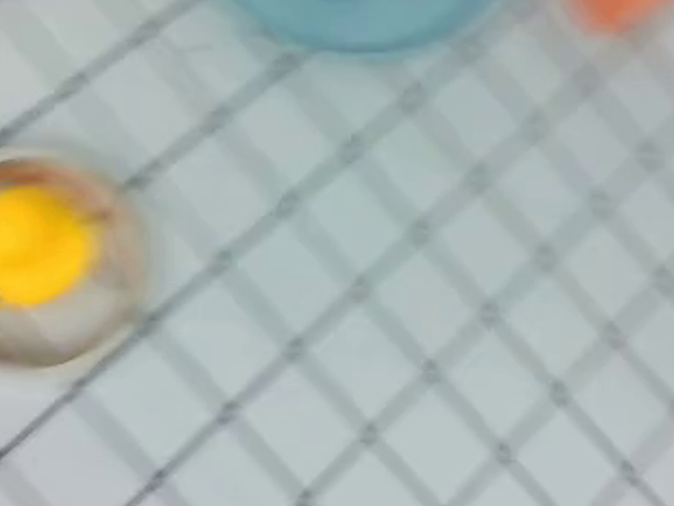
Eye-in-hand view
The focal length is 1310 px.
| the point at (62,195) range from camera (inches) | 20 |
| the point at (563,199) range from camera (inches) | 24 |
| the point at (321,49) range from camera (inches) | 23 |
